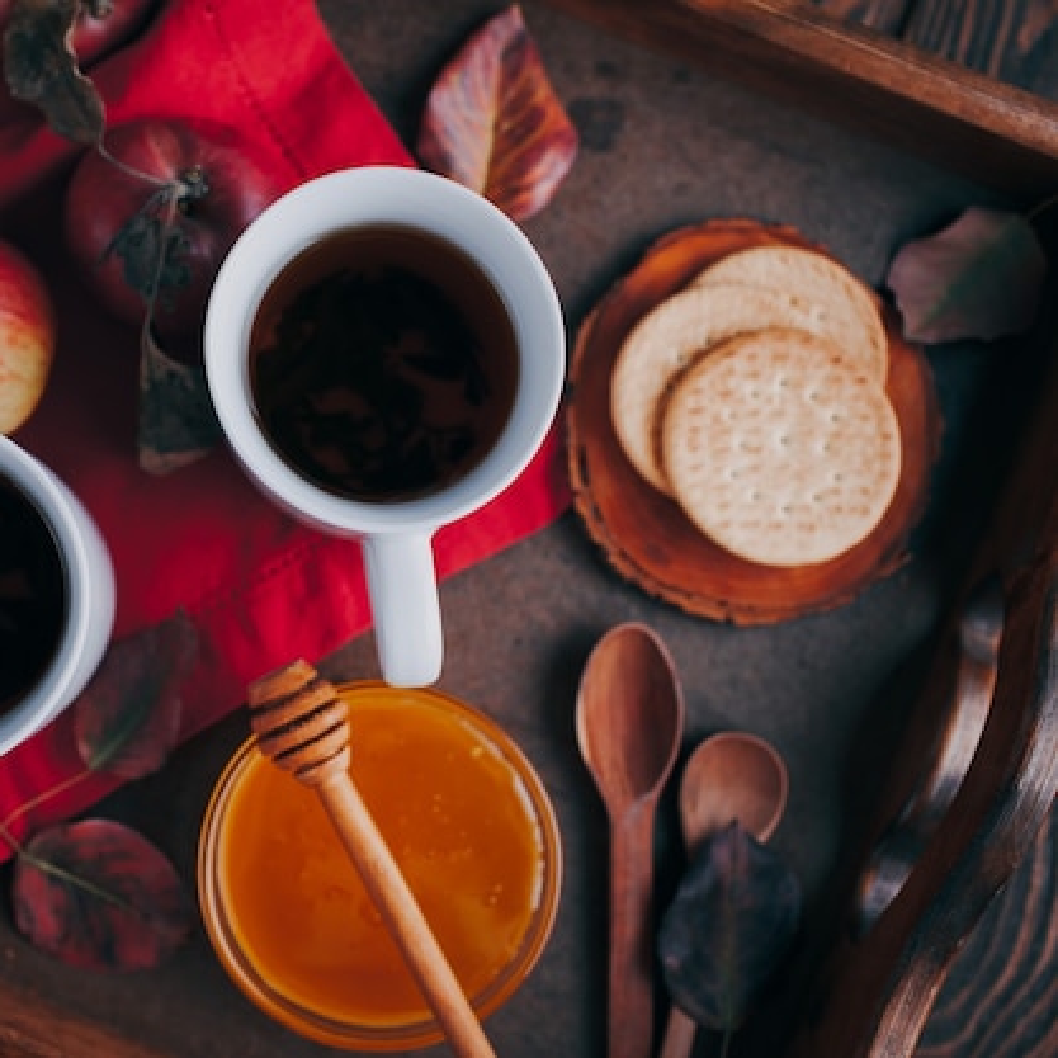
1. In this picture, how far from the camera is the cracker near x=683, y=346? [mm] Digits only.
513
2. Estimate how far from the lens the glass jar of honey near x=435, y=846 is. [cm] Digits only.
49.0
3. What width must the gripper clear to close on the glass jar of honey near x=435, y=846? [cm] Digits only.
9.4
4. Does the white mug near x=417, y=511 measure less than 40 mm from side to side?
nope
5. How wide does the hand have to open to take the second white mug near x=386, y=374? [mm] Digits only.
84
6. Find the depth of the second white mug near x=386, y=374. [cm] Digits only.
46.8
